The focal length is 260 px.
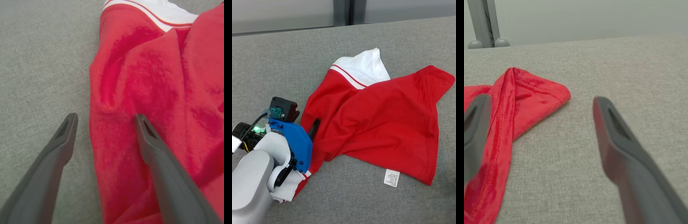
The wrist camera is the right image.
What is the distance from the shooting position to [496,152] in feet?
0.657

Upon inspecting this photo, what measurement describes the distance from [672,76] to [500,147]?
0.683 feet

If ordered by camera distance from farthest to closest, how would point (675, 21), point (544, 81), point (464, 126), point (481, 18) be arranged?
point (675, 21)
point (481, 18)
point (544, 81)
point (464, 126)

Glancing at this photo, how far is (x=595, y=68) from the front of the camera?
1.039 feet

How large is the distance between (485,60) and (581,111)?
168mm

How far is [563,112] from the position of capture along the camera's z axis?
0.252m

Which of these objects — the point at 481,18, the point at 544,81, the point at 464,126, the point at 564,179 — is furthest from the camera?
the point at 481,18

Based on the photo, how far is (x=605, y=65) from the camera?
1.062ft

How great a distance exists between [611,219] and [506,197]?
7.3 centimetres

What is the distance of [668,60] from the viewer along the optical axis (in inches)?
13.33

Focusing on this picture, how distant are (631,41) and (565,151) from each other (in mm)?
245

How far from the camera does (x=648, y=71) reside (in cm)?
31.6

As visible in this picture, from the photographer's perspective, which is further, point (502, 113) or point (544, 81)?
point (544, 81)

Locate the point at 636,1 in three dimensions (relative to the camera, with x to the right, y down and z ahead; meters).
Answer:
(0.147, -0.271, 0.632)

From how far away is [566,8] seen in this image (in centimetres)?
61.6

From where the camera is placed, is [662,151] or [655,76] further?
[655,76]

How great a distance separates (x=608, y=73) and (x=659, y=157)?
12.6cm

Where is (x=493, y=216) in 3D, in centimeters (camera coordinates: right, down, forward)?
(-5.4, 6.9, 17.0)

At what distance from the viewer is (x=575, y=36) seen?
667 millimetres

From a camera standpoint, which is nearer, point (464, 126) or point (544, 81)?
point (464, 126)

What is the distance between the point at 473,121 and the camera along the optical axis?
86 mm

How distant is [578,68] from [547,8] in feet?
1.186

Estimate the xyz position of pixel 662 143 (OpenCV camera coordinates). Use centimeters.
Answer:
(7.1, 2.5, 22.9)
